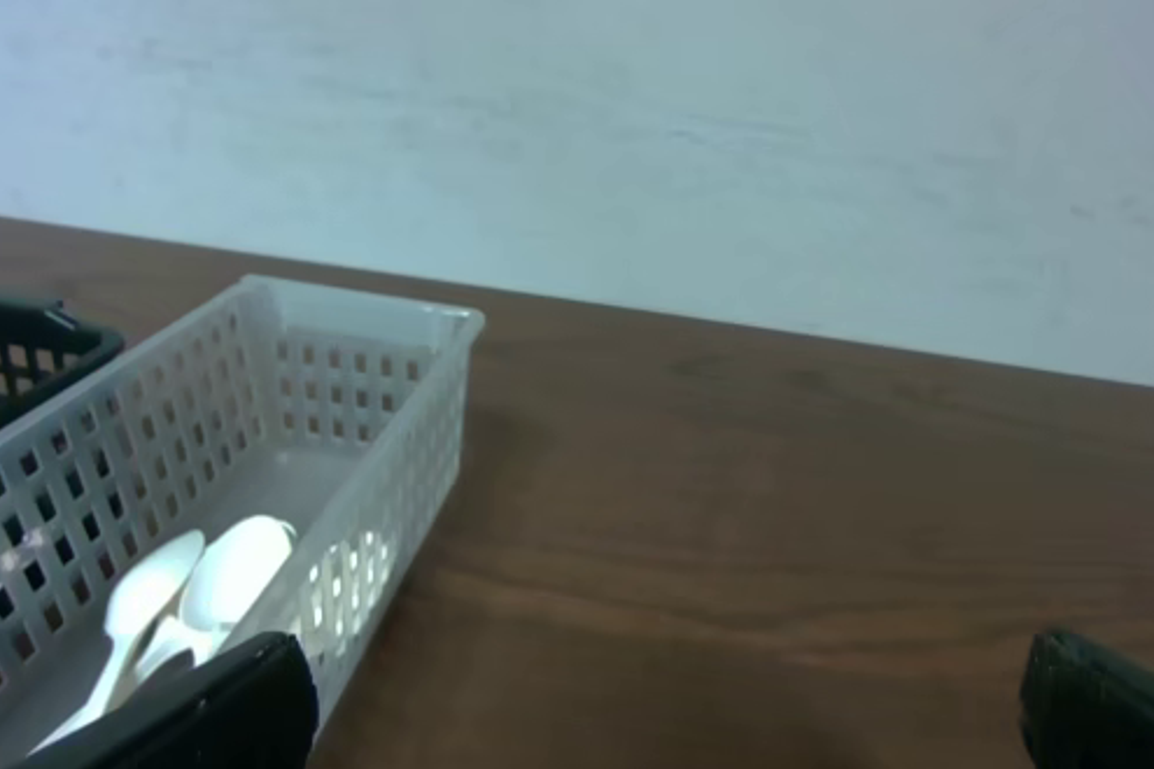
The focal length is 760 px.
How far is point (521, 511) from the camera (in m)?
0.383
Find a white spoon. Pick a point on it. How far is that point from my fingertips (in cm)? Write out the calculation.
Where the fingertips would meet: pixel (651, 693), depth ≈ 9.5 cm
White spoon: pixel (243, 560), depth ≈ 29.8 cm
Forward = object depth − fingertip depth = 29.8 − 9.5 = 20.3 cm
Right of the fingertips ≈ -16.2 cm
Down from the fingertips ≈ 2.3 cm
Distance = √(forward² + right² + down²) = √(20.3² + (-16.2)² + 2.3²) = 26.1 cm
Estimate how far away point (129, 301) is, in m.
0.519
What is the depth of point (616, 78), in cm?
53.1
